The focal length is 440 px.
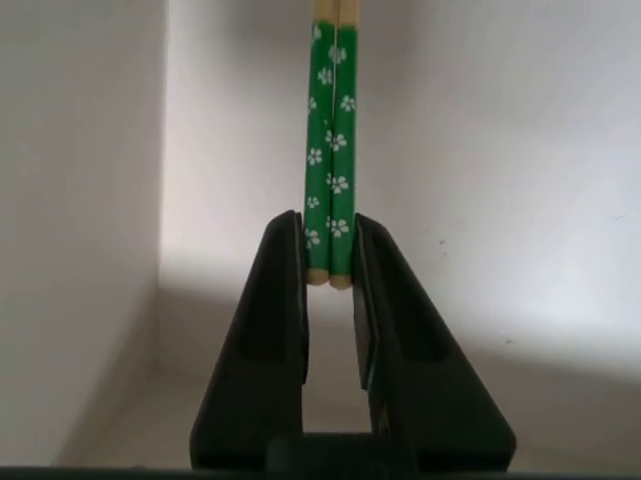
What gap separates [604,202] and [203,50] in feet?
0.717

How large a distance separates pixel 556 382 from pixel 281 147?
203 millimetres

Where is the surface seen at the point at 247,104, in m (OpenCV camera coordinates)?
(-0.039, -0.072, 0.227)

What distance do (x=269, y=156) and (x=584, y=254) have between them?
0.576ft

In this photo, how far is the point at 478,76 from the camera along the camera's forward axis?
216 millimetres

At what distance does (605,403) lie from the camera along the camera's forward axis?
10.02 inches

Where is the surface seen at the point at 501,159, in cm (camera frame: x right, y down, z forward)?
(9.2, -4.2, 22.8)

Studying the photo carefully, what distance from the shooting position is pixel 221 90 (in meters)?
0.224

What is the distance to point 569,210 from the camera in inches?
9.17

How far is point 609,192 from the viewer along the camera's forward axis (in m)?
0.228

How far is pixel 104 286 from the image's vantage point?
0.202 meters

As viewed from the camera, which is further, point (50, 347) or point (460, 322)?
point (460, 322)

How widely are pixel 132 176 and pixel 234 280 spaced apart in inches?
3.33

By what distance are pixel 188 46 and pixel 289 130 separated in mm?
65

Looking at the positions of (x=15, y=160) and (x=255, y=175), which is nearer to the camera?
(x=15, y=160)

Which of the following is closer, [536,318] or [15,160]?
[15,160]

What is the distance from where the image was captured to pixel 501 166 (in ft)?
0.754

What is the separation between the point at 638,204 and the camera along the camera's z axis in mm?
228

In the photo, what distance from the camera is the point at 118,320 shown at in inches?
8.61

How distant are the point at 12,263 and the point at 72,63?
2.95 inches

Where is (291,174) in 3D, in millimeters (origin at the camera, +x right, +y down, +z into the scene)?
(-16, -36, 235)
